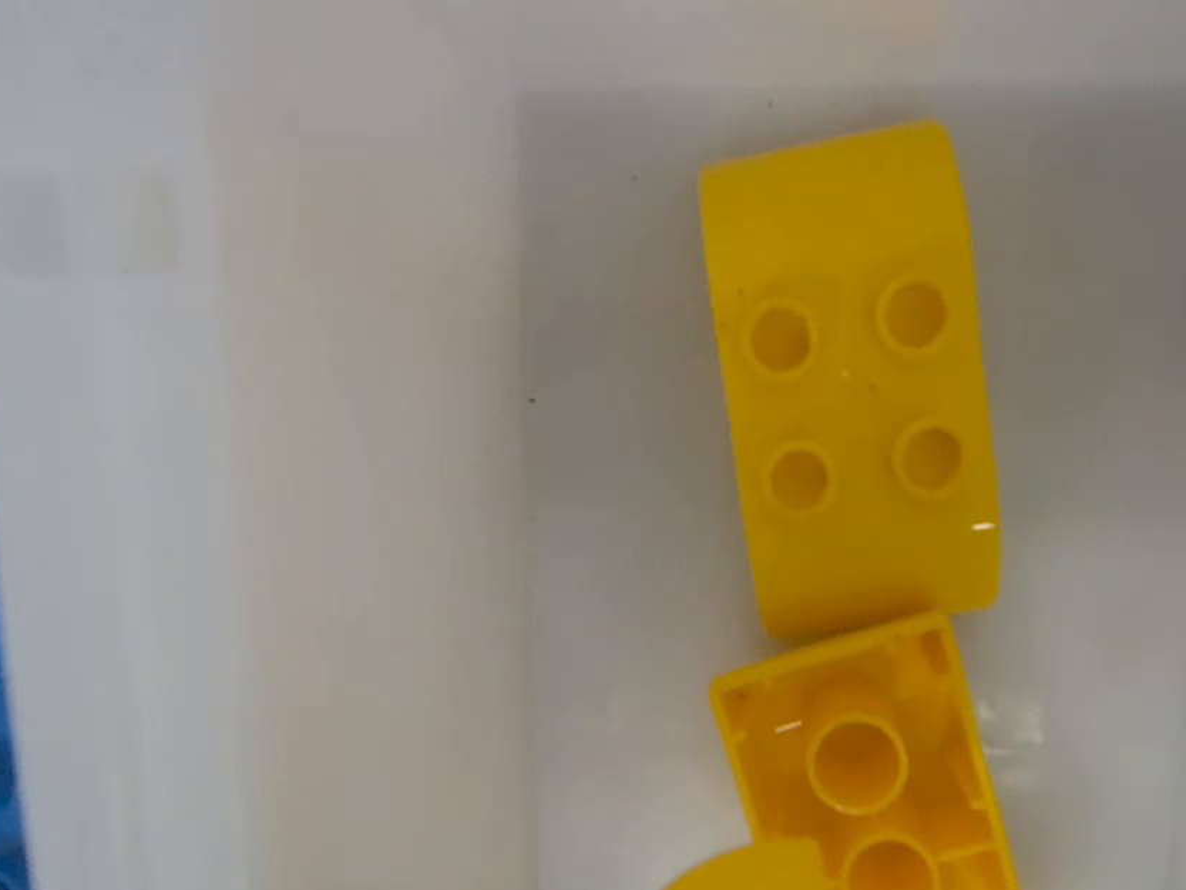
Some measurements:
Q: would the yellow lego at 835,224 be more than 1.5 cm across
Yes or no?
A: yes
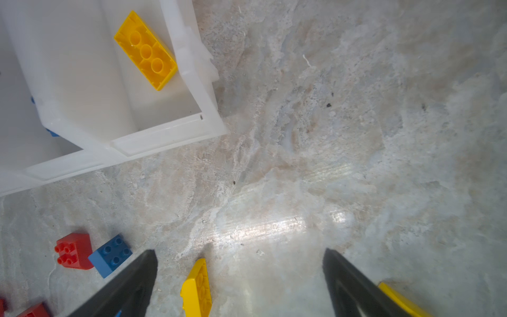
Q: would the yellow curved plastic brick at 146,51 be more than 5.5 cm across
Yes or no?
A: no
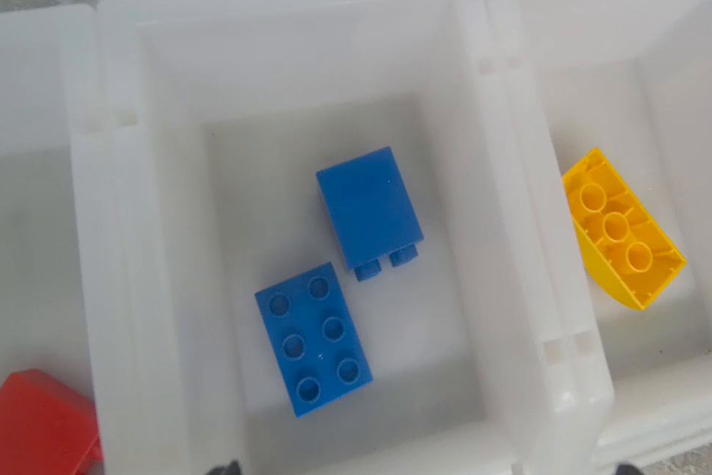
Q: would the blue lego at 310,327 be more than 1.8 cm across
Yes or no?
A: yes
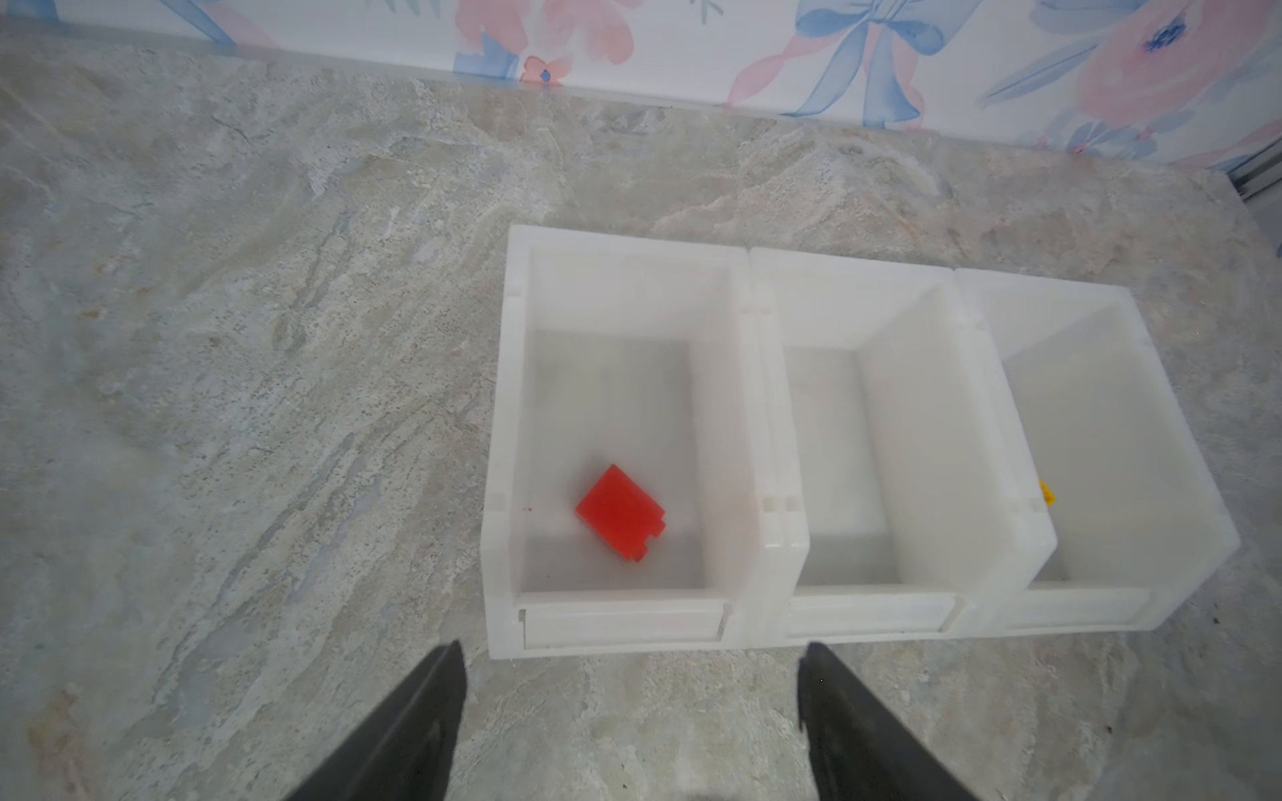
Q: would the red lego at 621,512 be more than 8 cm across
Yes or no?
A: no
